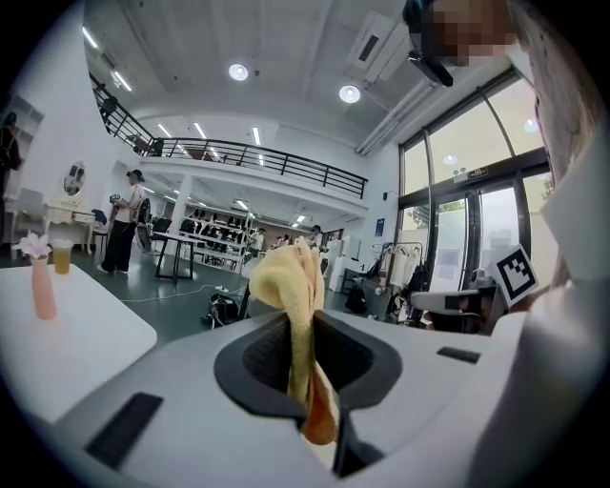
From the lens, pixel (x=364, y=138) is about 4.085m away.
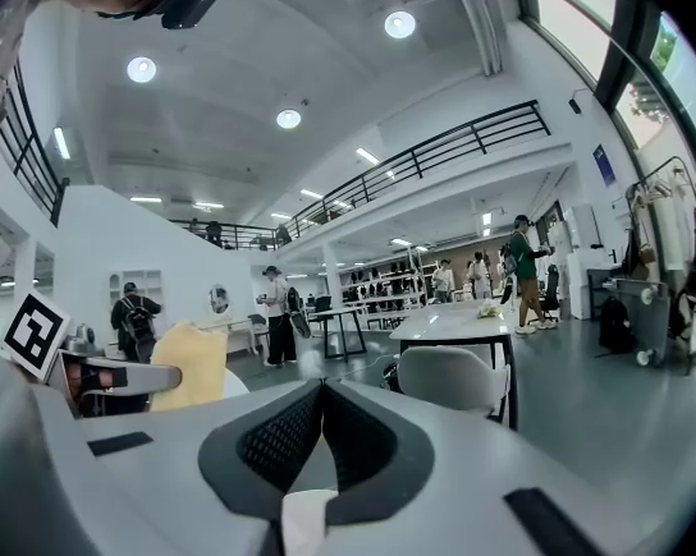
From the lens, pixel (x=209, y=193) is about 5.587m away.
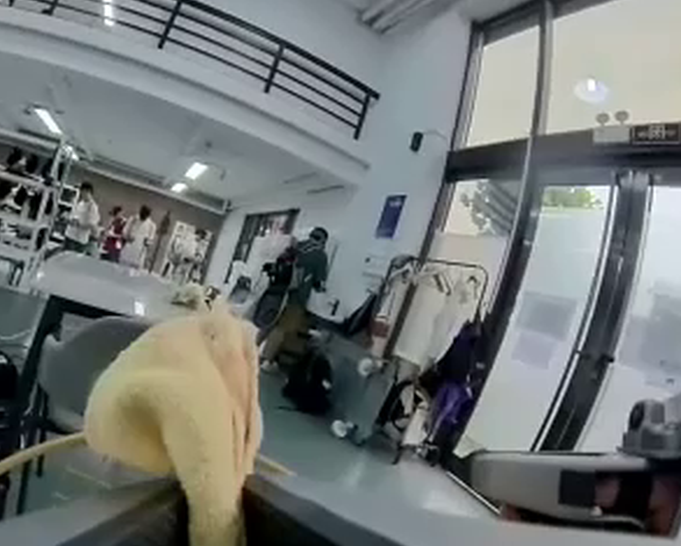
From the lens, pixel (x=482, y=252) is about 3.164m away.
